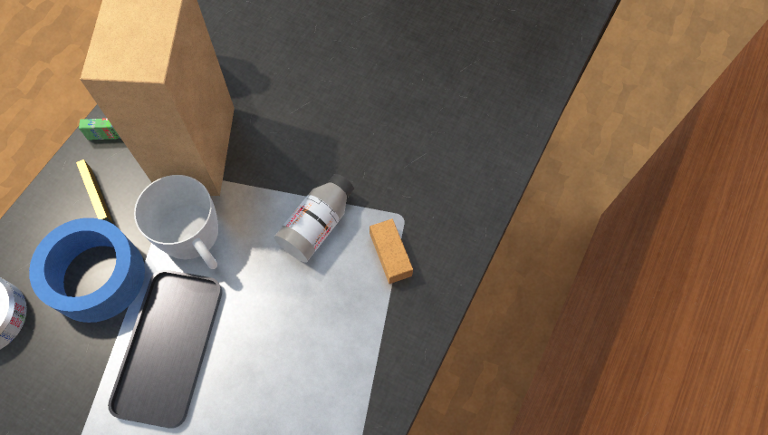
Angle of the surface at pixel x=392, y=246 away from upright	90 degrees
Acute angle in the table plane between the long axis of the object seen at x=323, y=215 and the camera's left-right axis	56 degrees
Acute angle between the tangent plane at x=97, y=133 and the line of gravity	0 degrees
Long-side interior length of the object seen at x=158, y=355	6.2 in
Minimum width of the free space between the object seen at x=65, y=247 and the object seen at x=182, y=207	0.7 in
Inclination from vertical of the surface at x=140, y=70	90 degrees
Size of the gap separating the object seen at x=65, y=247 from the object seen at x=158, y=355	0.4 in
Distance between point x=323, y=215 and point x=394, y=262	3.8 in
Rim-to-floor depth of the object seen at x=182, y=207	2.6 in
